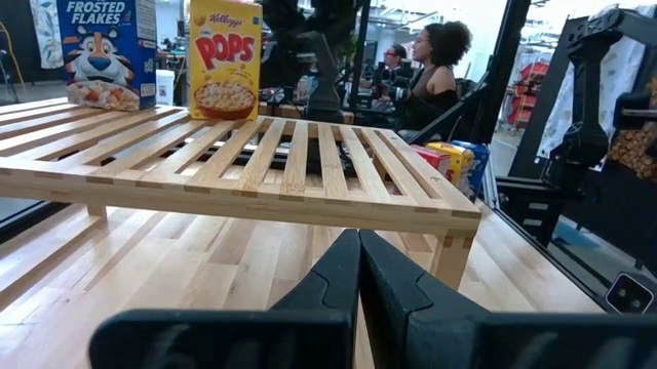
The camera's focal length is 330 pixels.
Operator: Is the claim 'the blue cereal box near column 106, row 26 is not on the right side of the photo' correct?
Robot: yes
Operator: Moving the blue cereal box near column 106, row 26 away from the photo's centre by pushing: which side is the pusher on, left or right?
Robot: right
